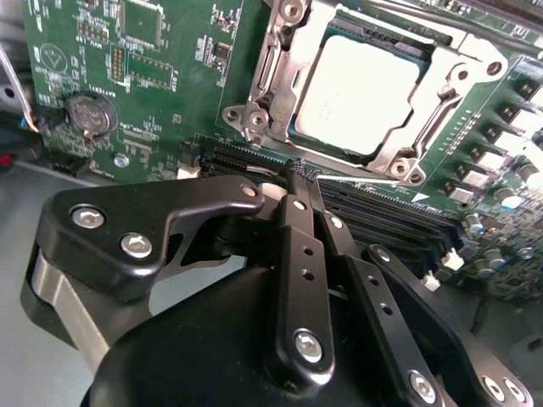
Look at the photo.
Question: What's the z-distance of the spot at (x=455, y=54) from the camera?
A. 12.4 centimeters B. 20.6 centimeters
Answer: A.

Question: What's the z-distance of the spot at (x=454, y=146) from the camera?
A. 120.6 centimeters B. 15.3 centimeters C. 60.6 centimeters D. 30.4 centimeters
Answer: B.

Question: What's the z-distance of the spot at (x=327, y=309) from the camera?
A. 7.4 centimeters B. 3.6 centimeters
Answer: A.

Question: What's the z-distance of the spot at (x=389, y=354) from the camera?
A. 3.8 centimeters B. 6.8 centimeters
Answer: B.

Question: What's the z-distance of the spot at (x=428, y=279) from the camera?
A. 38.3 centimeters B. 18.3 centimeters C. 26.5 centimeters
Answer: B.

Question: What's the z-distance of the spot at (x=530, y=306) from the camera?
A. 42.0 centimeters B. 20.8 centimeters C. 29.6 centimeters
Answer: B.

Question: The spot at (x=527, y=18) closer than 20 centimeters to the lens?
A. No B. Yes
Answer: B.

